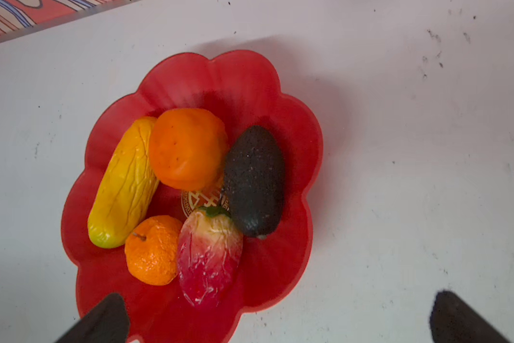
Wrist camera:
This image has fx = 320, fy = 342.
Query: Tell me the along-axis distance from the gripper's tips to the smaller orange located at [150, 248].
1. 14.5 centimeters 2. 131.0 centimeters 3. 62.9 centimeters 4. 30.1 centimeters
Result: 1. 14.5 centimeters
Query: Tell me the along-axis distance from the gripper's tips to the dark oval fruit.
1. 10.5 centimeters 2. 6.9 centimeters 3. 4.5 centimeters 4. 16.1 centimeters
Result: 4. 16.1 centimeters
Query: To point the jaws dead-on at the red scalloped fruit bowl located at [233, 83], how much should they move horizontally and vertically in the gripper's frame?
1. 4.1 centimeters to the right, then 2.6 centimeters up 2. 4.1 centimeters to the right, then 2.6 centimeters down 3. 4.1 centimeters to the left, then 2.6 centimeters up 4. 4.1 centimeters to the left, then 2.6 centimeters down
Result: 4. 4.1 centimeters to the left, then 2.6 centimeters down
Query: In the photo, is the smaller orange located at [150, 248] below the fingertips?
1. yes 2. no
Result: 2. no
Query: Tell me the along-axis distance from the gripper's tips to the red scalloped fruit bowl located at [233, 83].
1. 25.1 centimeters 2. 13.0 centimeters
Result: 1. 25.1 centimeters
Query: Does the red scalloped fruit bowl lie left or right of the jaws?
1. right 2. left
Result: 2. left
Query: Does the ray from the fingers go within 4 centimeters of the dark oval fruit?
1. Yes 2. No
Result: 2. No
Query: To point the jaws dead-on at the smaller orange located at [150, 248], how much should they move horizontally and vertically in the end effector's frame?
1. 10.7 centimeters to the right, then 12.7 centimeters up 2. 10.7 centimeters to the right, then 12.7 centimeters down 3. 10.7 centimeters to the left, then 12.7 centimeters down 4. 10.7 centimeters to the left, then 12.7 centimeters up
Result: 3. 10.7 centimeters to the left, then 12.7 centimeters down
